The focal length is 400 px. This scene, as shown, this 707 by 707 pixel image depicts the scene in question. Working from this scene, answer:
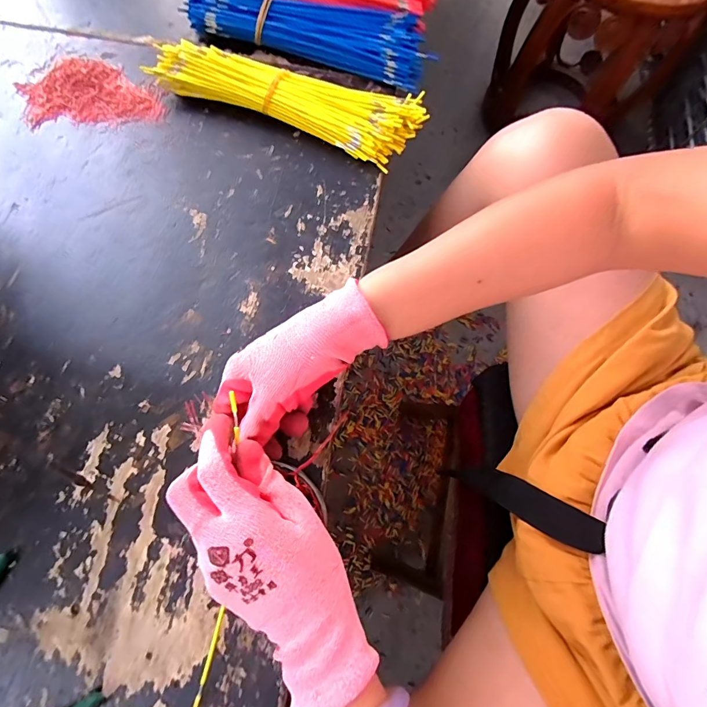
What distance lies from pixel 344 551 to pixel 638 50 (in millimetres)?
1219

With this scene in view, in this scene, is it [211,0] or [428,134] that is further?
[428,134]

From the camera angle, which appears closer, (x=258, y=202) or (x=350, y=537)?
(x=258, y=202)

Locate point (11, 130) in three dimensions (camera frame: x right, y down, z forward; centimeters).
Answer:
(-35.2, -22.8, 39.1)

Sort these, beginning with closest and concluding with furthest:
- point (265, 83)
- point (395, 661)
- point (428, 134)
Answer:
1. point (265, 83)
2. point (395, 661)
3. point (428, 134)

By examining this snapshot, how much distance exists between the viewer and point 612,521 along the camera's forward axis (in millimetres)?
321

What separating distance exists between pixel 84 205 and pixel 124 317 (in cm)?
12.5

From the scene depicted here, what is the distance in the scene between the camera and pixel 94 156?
387 mm

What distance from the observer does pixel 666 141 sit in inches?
37.19

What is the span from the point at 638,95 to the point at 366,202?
39.55 inches

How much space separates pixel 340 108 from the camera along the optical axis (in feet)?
1.271

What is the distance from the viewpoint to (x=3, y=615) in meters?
0.284

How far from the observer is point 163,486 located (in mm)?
315

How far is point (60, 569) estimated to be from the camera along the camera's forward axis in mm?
292

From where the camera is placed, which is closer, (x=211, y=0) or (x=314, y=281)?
(x=314, y=281)

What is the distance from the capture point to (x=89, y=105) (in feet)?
1.304

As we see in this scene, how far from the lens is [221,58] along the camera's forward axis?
15.50 inches

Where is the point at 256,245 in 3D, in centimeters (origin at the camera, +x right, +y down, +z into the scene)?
(-9.2, -10.1, 37.2)

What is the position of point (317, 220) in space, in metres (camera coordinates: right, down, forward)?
(-0.036, -0.126, 0.382)

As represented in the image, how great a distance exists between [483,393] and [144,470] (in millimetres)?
405

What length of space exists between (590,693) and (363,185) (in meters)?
0.465

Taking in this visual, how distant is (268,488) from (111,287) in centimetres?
24.9

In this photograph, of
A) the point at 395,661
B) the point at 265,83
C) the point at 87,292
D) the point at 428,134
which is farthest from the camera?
the point at 428,134
